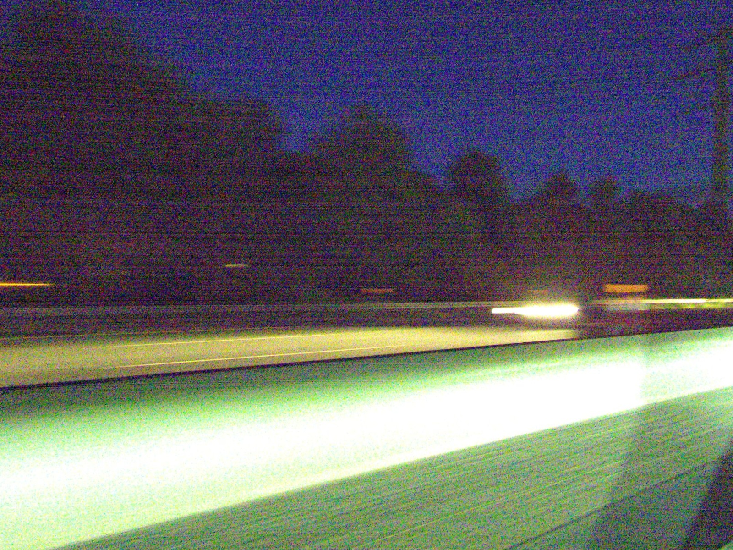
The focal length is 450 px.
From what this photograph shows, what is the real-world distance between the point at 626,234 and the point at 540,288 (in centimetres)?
2090

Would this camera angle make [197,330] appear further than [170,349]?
Yes

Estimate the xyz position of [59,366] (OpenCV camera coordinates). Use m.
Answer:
(-5.57, 1.61, 7.94)

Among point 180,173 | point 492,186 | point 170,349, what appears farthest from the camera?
point 492,186

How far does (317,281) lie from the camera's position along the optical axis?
27.0 m

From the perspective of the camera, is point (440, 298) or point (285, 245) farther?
point (440, 298)

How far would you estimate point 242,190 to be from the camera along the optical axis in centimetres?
2648

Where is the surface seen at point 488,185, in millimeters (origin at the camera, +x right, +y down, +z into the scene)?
(11309, -7990, 42517)

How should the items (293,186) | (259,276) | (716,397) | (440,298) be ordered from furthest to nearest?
(440,298), (293,186), (259,276), (716,397)

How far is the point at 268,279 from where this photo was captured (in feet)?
78.2

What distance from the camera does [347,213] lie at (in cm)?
2574

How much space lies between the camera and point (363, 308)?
78.3 ft

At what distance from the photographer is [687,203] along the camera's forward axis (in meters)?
69.8

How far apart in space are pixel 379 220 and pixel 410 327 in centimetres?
1226

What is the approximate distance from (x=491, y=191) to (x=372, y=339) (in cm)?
3211

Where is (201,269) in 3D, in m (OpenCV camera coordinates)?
(-8.19, -0.28, 21.99)

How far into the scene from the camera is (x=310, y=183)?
32.1 meters

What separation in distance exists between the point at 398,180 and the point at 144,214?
50.9 ft

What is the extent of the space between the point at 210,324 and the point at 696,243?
6581 centimetres

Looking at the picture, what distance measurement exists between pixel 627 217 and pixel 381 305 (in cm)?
4599

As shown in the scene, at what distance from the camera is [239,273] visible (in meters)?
24.1

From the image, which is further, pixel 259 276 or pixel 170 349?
pixel 259 276

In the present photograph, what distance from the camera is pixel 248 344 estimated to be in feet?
37.2
